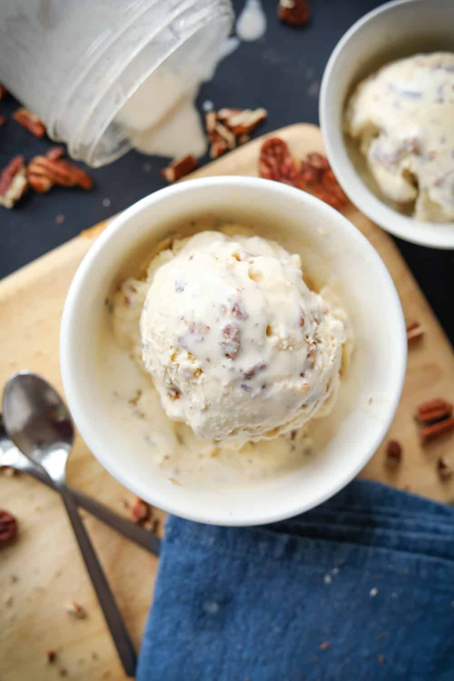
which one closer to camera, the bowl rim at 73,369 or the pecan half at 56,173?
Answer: The bowl rim
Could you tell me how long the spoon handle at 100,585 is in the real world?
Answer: Around 3.2 inches
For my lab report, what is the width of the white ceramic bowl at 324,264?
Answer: Around 4.6 inches
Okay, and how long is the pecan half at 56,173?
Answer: Around 1.1 inches
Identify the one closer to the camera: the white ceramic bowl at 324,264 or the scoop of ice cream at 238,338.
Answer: The scoop of ice cream
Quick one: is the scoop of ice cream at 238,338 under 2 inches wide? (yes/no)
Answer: No
